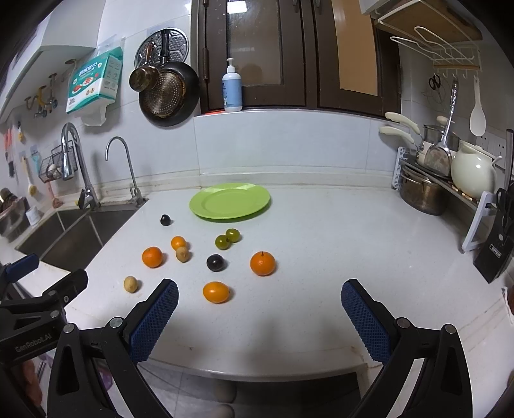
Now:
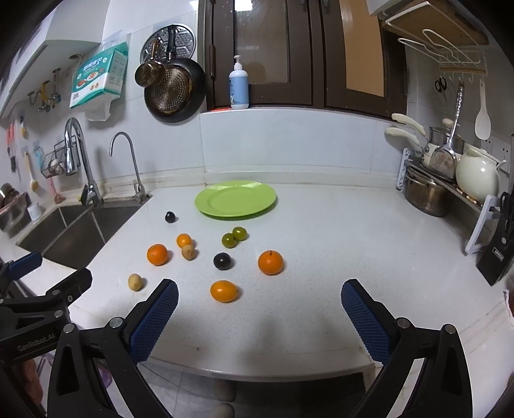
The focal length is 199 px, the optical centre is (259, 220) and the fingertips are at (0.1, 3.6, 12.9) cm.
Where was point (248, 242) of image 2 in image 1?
[241, 243]
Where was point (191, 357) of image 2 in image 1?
[187, 357]
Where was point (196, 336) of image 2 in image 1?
[189, 336]
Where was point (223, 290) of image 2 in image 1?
[215, 291]
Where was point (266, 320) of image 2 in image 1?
[258, 320]
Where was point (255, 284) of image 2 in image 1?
[247, 284]
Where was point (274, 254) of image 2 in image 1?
[266, 255]
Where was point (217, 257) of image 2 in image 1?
[210, 259]
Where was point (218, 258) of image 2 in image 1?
[211, 259]
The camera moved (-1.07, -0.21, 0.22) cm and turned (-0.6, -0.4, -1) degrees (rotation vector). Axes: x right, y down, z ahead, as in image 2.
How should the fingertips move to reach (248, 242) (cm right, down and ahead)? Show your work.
Match in image 1: (241, 243)
Lens distortion: small
Corrected for the turn = (241, 243) rotated by (0.6, 0.4, 1) degrees = (242, 241)
Disparity in x = 242 - 248 = -6 px, too small to triangulate
Estimated depth: about 38.8 cm
Right of the camera: about -2.3 cm
Down from the camera: about 4.2 cm
From the fingertips = (right, down, depth) - fingertips = (-2.3, 4.2, 38.8) - (0.1, 3.6, 12.9) = (-2.4, 0.6, 25.9) cm
Is that point where the fingertips would close? no
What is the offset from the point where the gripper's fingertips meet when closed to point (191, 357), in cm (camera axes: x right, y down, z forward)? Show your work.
Match in image 1: (187, 357)
Lens distortion: too large to triangulate
Estimated depth: about 18.9 cm
Right of the camera: about -8.3 cm
Down from the camera: about 16.6 cm
From the fingertips = (right, down, depth) - fingertips = (-8.3, 16.6, 18.9) - (0.1, 3.6, 12.9) = (-8.4, 13.0, 6.0) cm
Is that point where the fingertips would close? no
